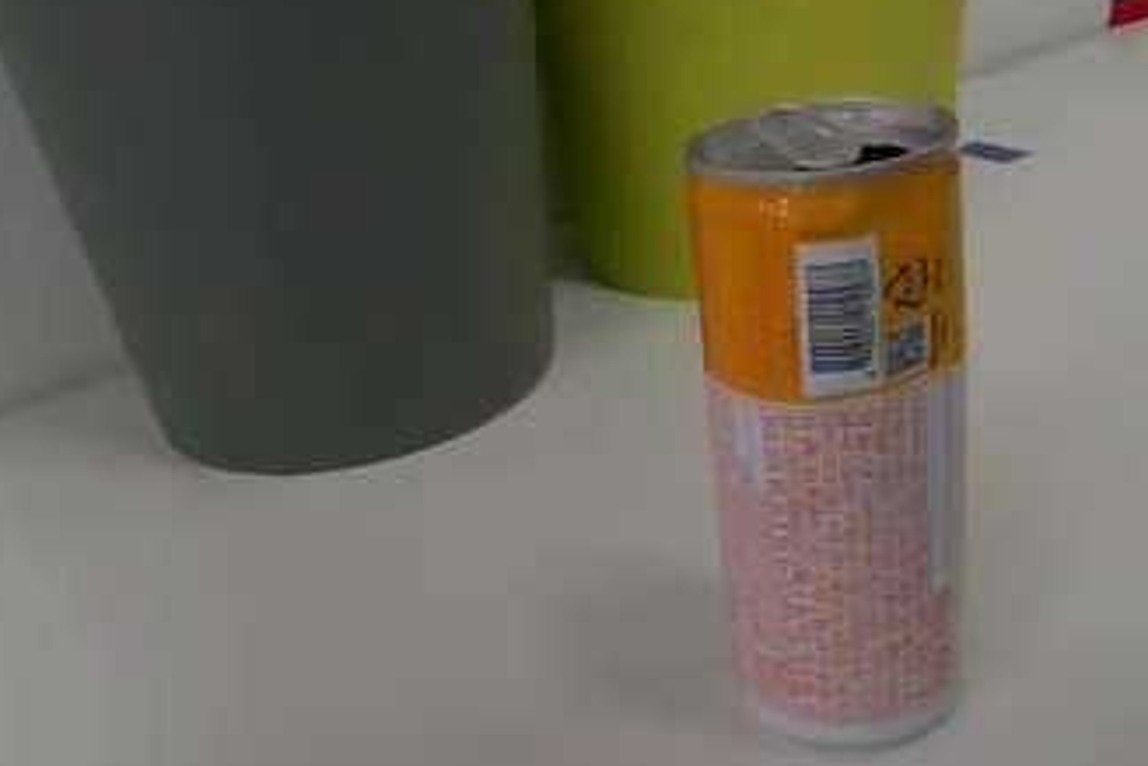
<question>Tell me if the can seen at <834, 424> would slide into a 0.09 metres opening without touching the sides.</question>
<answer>yes</answer>
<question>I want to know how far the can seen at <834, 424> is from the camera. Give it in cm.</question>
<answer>About 26.5 centimetres from the camera.</answer>
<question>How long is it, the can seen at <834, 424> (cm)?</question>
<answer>13.5 centimetres or so.</answer>
